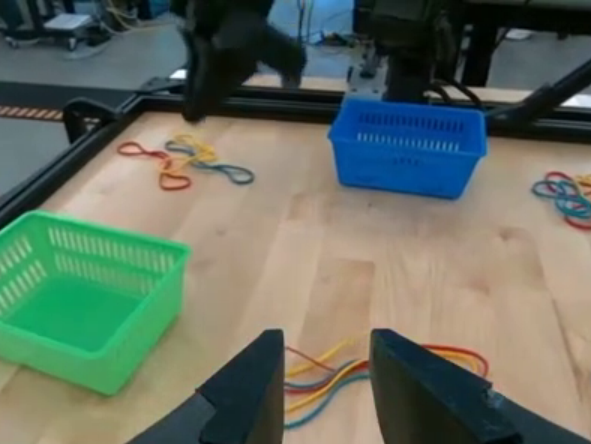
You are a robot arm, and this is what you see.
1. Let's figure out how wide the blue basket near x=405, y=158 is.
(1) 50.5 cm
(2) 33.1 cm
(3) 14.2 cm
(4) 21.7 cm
(3)
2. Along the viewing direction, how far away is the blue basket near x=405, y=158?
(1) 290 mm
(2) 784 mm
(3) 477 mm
(3)
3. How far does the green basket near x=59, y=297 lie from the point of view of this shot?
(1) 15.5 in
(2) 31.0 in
(1)
